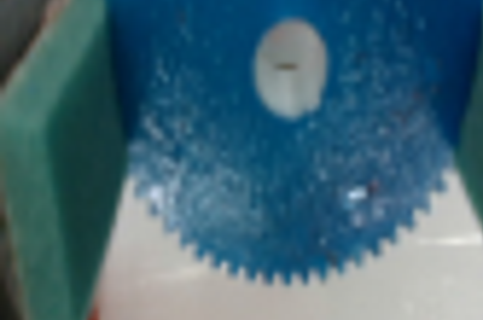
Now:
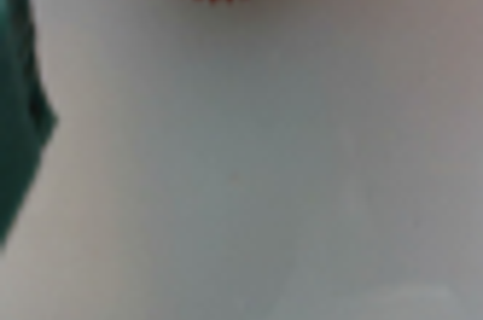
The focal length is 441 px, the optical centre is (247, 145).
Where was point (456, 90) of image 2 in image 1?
out of view
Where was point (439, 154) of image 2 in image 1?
out of view
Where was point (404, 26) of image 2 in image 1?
out of view
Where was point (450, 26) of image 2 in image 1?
out of view
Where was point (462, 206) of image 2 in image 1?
out of view
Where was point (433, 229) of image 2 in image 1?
out of view
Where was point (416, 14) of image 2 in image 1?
out of view
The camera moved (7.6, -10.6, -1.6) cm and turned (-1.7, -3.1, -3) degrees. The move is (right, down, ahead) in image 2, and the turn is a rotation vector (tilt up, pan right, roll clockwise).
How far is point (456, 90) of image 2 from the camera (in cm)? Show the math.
In image 1: out of view, so can't triangulate
Estimated depth ≈ 27.2 cm
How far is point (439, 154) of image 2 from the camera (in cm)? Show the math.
In image 1: out of view, so can't triangulate
Estimated depth ≈ 28.7 cm
